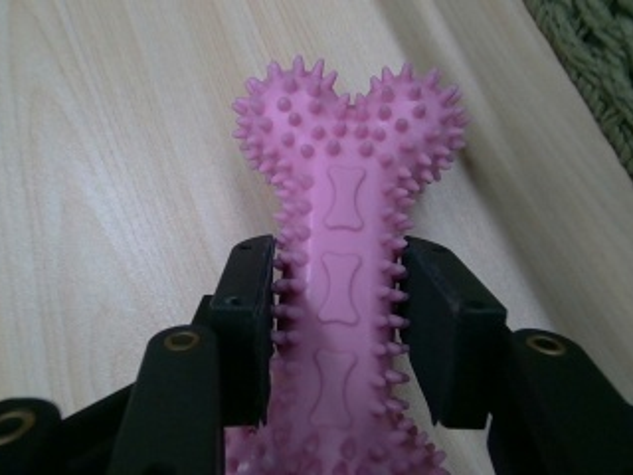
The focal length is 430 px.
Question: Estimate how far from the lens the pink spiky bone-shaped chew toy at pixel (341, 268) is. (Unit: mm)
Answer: 80 millimetres

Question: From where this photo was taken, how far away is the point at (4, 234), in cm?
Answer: 13.2 centimetres

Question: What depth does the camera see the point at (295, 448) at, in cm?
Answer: 7.2 centimetres

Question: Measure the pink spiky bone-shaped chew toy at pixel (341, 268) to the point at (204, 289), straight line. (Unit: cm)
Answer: 6.2 centimetres

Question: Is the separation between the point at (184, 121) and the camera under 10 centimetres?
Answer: no

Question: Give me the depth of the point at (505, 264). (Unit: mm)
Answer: 128 millimetres

